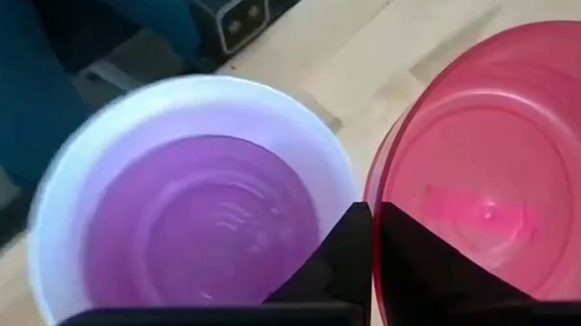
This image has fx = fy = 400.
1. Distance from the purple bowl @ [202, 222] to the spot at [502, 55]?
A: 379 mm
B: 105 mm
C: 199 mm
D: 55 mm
C
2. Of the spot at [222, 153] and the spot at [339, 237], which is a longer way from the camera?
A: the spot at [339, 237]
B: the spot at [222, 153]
B
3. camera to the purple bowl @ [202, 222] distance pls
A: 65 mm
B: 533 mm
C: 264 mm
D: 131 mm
C
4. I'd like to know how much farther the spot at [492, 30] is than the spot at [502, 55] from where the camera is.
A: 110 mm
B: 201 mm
B
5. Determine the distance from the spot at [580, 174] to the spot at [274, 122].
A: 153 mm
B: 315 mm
A
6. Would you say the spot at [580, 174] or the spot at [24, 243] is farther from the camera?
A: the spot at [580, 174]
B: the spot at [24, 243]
B
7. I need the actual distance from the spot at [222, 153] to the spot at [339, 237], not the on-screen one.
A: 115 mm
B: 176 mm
B
